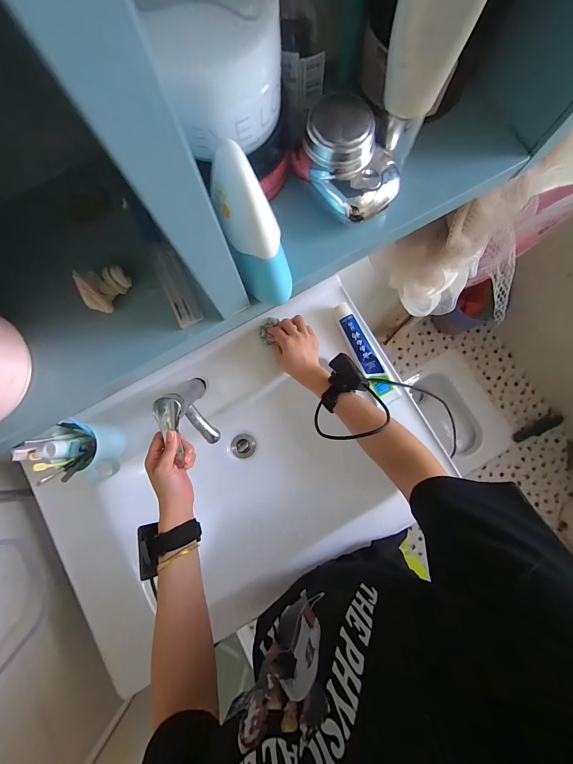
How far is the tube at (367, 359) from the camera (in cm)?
58.0
